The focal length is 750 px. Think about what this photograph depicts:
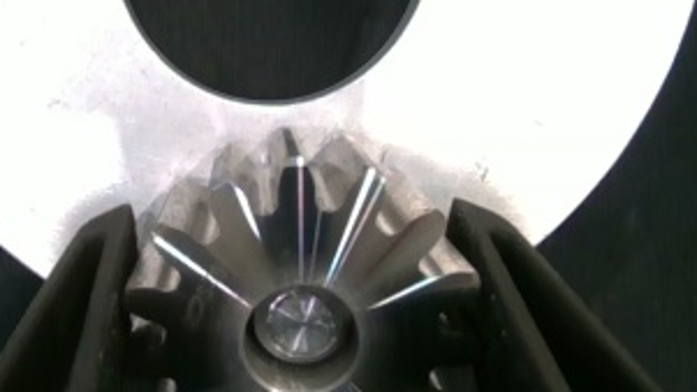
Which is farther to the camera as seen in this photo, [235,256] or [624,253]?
[624,253]

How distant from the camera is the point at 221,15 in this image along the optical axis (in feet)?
0.420

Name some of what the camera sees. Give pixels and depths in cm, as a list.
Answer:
- larger gear (295, 337): 10.4 cm
- white round plate (580, 66): 13.4 cm

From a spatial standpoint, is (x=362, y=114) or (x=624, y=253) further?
(x=624, y=253)

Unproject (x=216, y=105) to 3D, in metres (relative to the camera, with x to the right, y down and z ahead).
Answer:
(-0.022, -0.015, 0.125)

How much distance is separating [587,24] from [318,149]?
4.8 cm

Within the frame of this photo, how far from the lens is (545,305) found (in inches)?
4.07

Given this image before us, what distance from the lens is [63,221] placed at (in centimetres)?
12.5

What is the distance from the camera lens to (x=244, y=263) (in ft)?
0.333

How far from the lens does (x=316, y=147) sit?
125 mm

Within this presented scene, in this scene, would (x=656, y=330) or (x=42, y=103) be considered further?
(x=656, y=330)

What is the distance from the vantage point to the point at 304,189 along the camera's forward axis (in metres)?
0.104

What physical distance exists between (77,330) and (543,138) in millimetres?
84

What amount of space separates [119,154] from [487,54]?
2.47 inches

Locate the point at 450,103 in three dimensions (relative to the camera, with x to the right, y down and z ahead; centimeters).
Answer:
(1.6, -1.5, 13.1)

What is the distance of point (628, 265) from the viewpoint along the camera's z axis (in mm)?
150

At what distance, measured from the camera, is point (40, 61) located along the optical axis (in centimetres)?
11.9

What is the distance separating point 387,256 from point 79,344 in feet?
0.141
